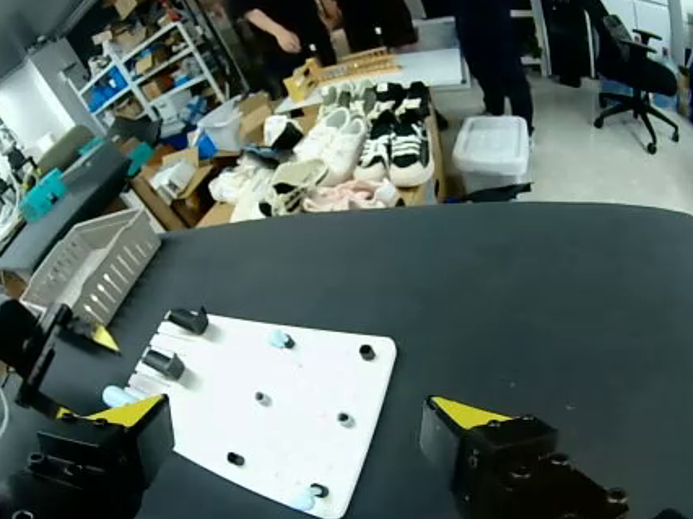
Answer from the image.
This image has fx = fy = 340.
camera depth of the grey slatted basket at (104, 266): 44.3 cm
more remote of the board at (277, 405) and the spot at pixel (184, 375): the spot at pixel (184, 375)
camera depth of the spot at pixel (579, 158): 149.0 cm
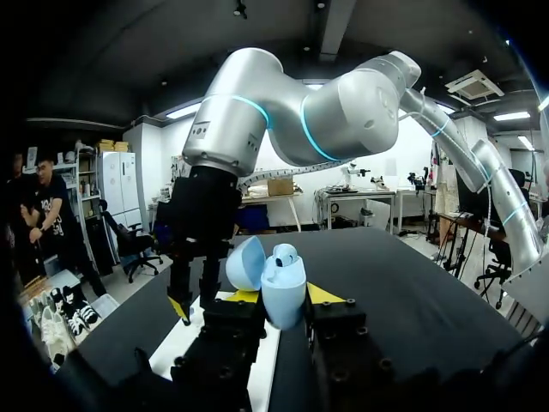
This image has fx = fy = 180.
camera depth of the spot at pixel (288, 108): 18.9 cm
more remote of the spot at pixel (356, 120) and the spot at pixel (179, 137): the spot at pixel (179, 137)
camera depth of the spot at pixel (413, 328): 16.8 cm
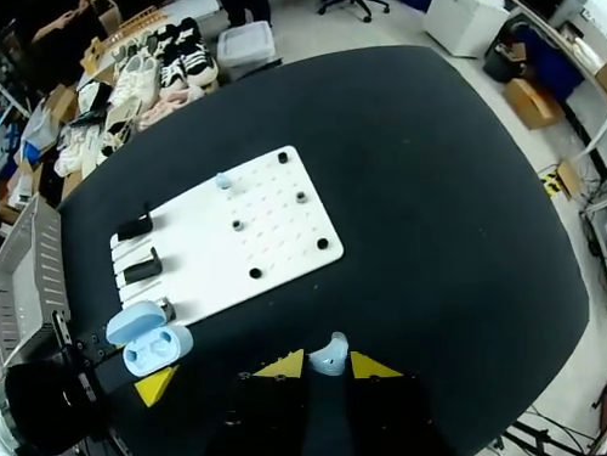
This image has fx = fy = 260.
camera depth of the black stands at (143, 268): 26.0 cm
more remote of the spot at pixel (475, 240) and the spot at pixel (435, 382): the spot at pixel (475, 240)
camera depth of the spot at pixel (478, 111): 35.2 cm
